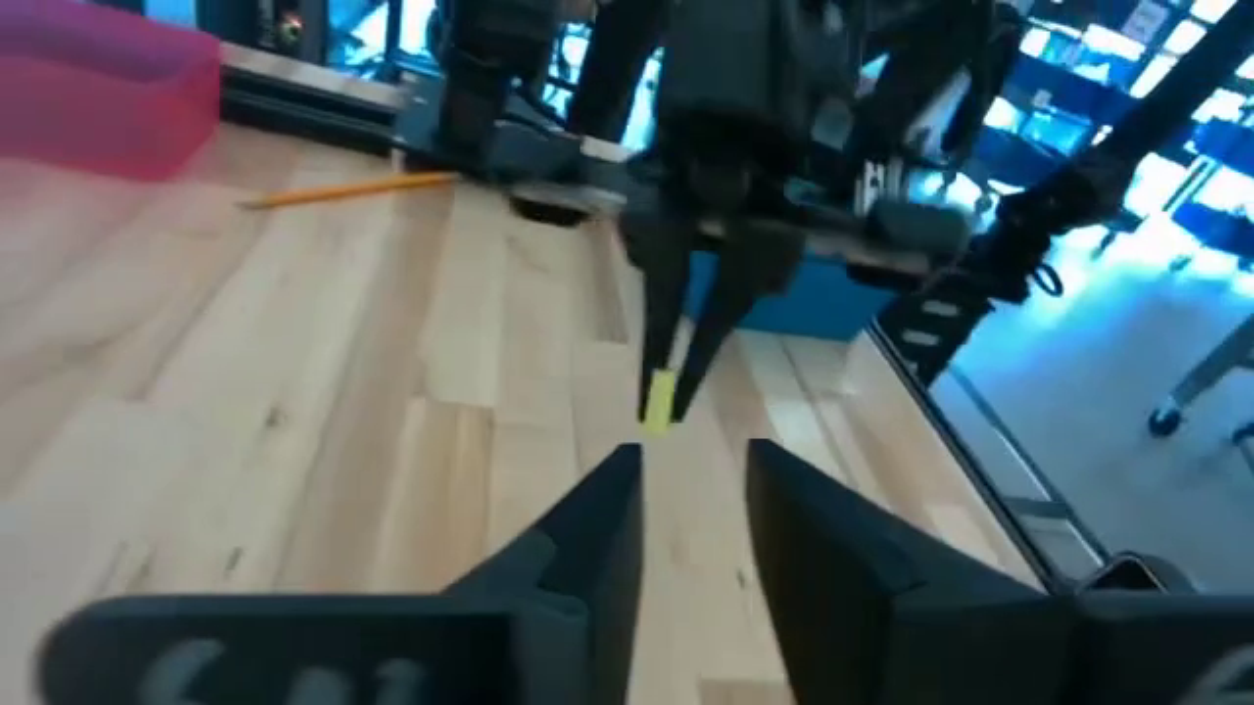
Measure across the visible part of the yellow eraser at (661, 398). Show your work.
True size ≈ 2.3 cm
Edges: (655, 433), (666, 371)
Size in pixels = √((666 - 655)² + (433 - 371)²) = 63 px
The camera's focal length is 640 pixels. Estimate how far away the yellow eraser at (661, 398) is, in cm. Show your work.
Distance = focal length × true size / size in pixels = 640 × 2.3 / 63 = 23.4 cm
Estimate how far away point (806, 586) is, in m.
0.08
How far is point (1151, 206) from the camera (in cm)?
409.0
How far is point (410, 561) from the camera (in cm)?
25.9
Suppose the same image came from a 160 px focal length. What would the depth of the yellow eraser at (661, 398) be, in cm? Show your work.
Distance = focal length × true size / size in pixels = 160 × 2.3 / 63 = 5.8 cm
